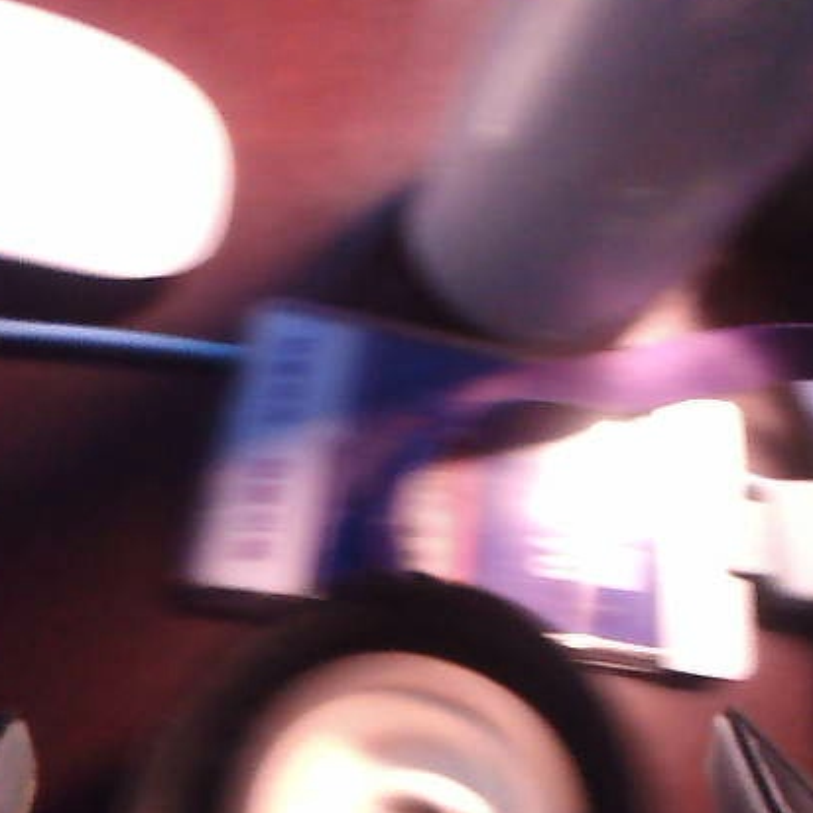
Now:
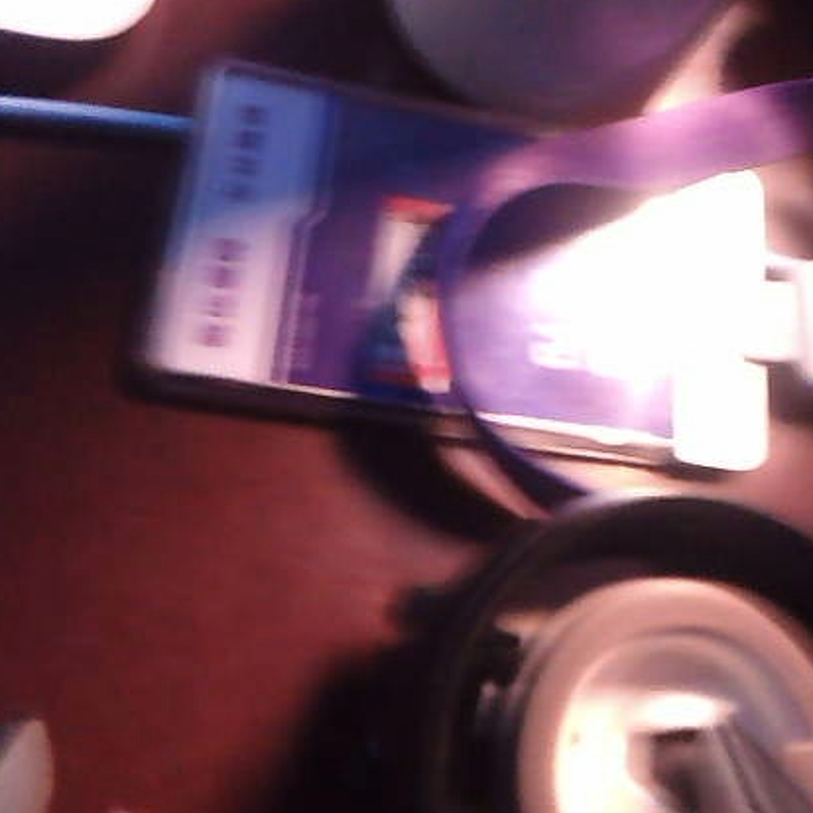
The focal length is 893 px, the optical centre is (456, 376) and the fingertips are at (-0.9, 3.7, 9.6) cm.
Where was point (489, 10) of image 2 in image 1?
[506, 263]
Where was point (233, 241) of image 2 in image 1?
[276, 460]
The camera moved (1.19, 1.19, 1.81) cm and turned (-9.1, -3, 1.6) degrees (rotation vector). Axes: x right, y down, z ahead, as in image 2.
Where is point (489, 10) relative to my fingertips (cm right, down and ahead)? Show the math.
In image 1: (506, 263)
Lens distortion: small
Without the rotation = (506, 263) rotated by (9.1, 3, -1.6) degrees = (550, 112)
Parallax in y = 112 - 10 = 102 px
Pixels from centre = 112 - 376 = -264 px
Depth = (focal length * move down - pixels from centre * move ahead) / parallax = (893 * 1.19 - (-264) * 1.81) / 102 = (1062.67 - (-477.84)) / 102 = 1540.51 / 102 = 15.1 cm
Right of the camera = (x - centre x) * depth / focal length = (489 - 456) * 15.1 / 893 = 0.6 cm
Down from the camera = (y - centre y) * depth / focal length = (10 - 376) * 15.1 / 893 = -6.2 cm
Offset = (right, down, depth) - fingertips = (0.6, -6.2, 15.1) - (-0.9, 3.7, 9.6) = (1.5, -9.9, 5.5) cm
Between the fingers? no
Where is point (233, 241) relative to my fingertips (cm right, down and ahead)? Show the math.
In image 1: (276, 460)
Lens distortion: small
Without the rotation = (276, 460) rotated by (9.1, 3, -1.6) degrees = (325, 322)
Parallax in x = 325 - 233 = 92 px
Pixels from centre = 325 - 456 = -131 px
Depth = (focal length * move right - pixels from centre * move ahead) / parallax = (893 * 1.19 - (-131) * 1.81) / 92 = (1062.67 - (-237.11)) / 92 = 1299.78 / 92 = 14.1 cm
Right of the camera = (x - centre x) * depth / focal length = (233 - 456) * 14.1 / 893 = -3.5 cm
Down from the camera = (y - centre y) * depth / focal length = (241 - 376) * 14.1 / 893 = -2.1 cm
Offset = (right, down, depth) - fingertips = (-3.5, -2.1, 14.1) - (-0.9, 3.7, 9.6) = (-2.6, -5.8, 4.5) cm
Between the fingers? no
